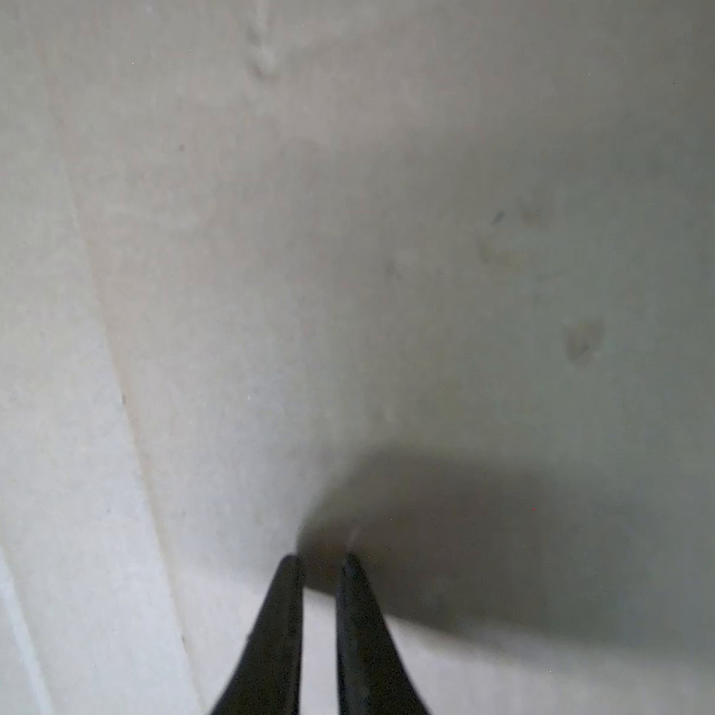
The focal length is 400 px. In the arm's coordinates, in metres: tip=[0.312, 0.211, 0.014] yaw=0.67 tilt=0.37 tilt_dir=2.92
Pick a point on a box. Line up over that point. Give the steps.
Box: pixel (202, 279)
Going straight down, the gripper lands at: (318, 566)
Offset right in the picture ≈ -0.025 m
Offset up in the picture ≈ 0.065 m
Picture right, in the arm's axes = (cos(yaw), sin(yaw)) = (cos(0.67), sin(0.67)) = (0.784, 0.621)
Picture up, in the arm's axes = (-sin(yaw), cos(yaw)) = (-0.621, 0.784)
Move = offset right × picture right + offset up × picture up = -0.025 × (0.784, 0.621) + 0.065 × (-0.621, 0.784) = (-0.060, 0.035) m
New position = tip + move = (0.312, 0.211) + (-0.060, 0.035) = (0.252, 0.246) m
Distance to move = √((-0.060)² + 0.035²) = 0.069 m
Lined up already (within 0.02 m)? 0.069 ≥ 0.02, so no
